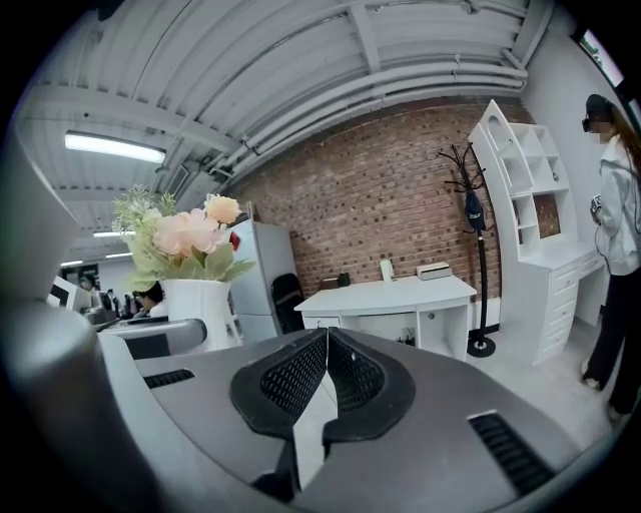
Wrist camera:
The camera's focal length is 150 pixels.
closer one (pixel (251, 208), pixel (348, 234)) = pixel (348, 234)
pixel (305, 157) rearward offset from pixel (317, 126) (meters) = 0.25
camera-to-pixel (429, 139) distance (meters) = 1.07
